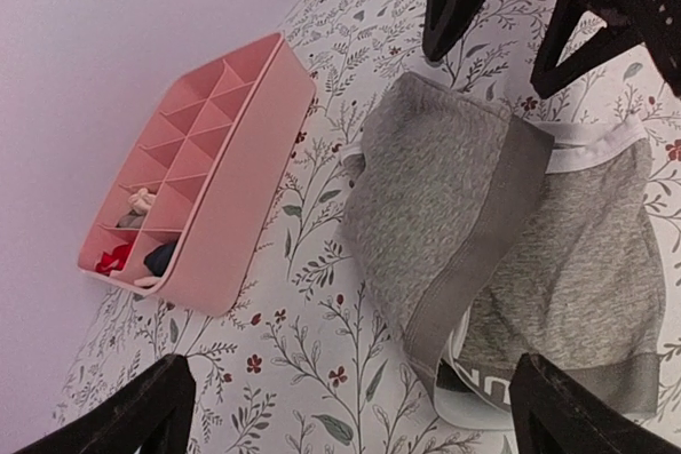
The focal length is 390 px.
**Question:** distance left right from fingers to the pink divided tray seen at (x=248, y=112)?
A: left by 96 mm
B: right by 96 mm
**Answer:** A

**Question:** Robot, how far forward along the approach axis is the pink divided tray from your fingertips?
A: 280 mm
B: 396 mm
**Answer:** A

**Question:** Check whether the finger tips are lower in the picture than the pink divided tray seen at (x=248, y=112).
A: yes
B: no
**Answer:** A

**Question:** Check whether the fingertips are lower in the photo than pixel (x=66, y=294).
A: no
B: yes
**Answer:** B

